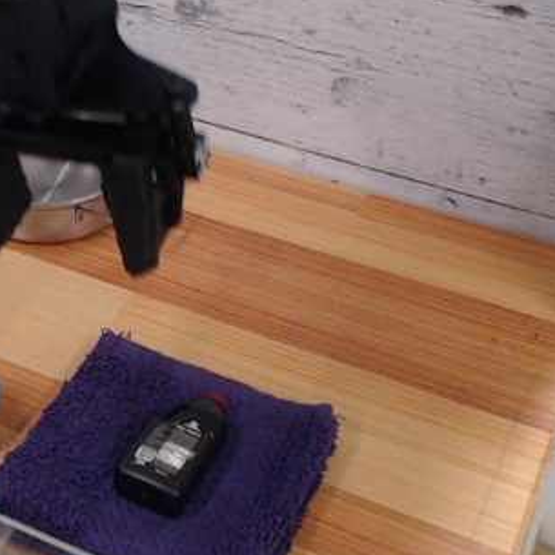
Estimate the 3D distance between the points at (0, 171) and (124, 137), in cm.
6.4
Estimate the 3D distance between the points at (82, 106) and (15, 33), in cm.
2.7
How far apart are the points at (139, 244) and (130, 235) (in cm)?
0.4
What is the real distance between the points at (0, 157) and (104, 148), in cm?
5.2
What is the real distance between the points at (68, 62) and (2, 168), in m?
0.06
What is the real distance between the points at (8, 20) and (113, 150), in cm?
4.6
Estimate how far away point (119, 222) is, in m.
0.33
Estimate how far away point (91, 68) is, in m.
0.31
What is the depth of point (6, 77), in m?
0.30
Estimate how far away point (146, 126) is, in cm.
30.6
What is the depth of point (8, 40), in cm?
29.1
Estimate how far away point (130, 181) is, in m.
0.31
